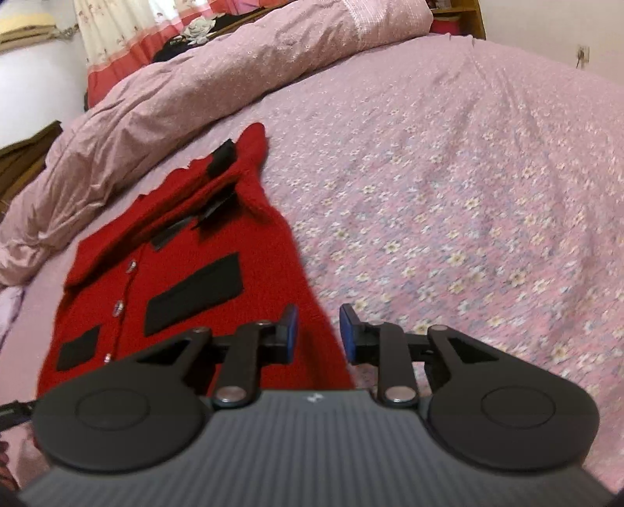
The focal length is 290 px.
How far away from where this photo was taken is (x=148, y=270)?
0.988 feet

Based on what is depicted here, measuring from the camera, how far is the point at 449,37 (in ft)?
1.812

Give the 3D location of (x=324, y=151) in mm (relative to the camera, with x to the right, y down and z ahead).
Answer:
(11, -104, 332)

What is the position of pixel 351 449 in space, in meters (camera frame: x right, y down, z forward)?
(0.006, 0.036, 0.040)

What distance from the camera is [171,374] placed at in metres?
0.058

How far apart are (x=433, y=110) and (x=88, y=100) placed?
2.866 m

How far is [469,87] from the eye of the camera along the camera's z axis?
311 millimetres

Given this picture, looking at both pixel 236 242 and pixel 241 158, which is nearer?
pixel 236 242

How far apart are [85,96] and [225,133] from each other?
2.534 meters

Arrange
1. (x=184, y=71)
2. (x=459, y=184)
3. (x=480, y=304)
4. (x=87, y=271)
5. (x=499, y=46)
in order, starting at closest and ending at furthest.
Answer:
(x=480, y=304)
(x=459, y=184)
(x=87, y=271)
(x=499, y=46)
(x=184, y=71)

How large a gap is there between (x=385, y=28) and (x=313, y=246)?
70.2 centimetres

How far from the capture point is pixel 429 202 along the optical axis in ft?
0.693

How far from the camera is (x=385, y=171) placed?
0.259 meters

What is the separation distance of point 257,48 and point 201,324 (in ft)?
2.081

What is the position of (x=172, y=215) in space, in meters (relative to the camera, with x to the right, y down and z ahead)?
(-0.186, -0.031, 0.344)

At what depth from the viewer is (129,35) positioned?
1705 mm

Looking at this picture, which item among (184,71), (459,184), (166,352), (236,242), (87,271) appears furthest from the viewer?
(184,71)

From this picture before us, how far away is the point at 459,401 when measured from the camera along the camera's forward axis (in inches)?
1.91

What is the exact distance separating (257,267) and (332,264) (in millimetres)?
61

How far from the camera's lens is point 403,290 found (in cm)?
17.2

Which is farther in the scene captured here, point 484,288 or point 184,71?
point 184,71

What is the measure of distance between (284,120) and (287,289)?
368 mm

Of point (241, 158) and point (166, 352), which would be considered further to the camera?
point (241, 158)
